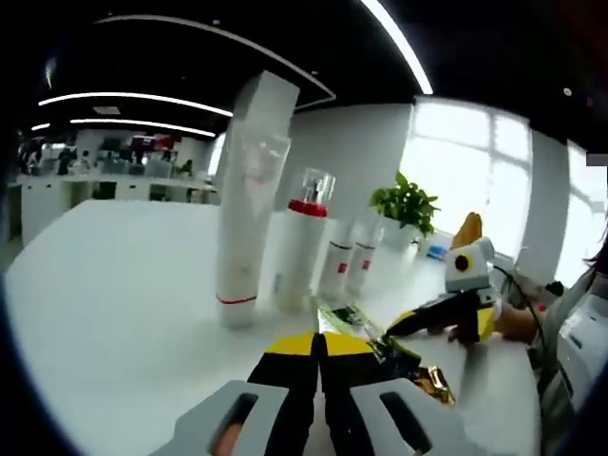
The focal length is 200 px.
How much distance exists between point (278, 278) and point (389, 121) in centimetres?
299.8

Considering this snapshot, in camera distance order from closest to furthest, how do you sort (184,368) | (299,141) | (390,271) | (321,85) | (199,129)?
(184,368) < (390,271) < (321,85) < (299,141) < (199,129)

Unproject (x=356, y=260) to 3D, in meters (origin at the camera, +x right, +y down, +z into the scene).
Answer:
(0.069, 0.035, 0.328)

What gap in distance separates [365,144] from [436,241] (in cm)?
218.3

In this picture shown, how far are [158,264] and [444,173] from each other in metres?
2.68

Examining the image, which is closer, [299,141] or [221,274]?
[221,274]

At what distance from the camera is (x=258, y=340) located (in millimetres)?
173

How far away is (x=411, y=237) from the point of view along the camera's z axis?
3.022 ft

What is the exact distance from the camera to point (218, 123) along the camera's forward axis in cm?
405.8

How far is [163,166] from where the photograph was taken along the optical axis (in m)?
2.23

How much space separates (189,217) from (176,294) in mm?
444

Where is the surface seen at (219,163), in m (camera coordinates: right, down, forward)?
(-1.422, -1.136, 2.635)

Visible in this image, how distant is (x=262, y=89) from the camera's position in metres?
2.21

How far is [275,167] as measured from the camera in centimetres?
16.9

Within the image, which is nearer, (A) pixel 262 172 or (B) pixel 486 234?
(A) pixel 262 172

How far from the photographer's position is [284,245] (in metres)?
0.23

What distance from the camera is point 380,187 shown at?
8.322 ft
